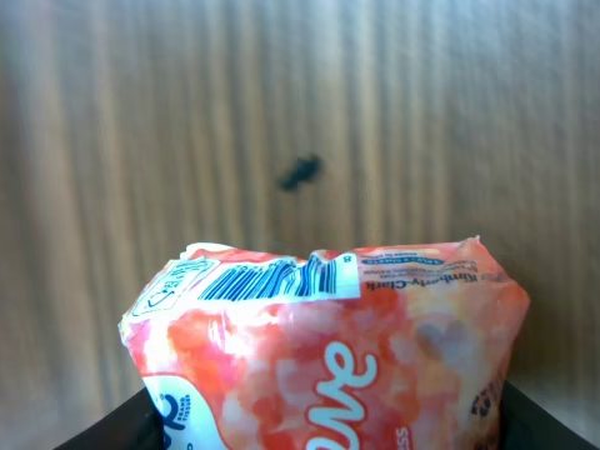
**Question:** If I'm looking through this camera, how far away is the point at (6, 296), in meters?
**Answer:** The camera is 0.16 meters from the point at (6, 296).

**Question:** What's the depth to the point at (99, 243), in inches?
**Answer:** The camera is 5 inches from the point at (99, 243).

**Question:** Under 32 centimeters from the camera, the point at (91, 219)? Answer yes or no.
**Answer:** Yes.

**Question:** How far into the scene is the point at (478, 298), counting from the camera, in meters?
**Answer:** It's 0.06 meters away.

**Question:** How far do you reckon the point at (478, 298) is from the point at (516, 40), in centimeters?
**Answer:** It's about 6 centimeters.

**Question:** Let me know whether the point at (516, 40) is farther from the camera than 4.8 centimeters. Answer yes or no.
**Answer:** Yes.

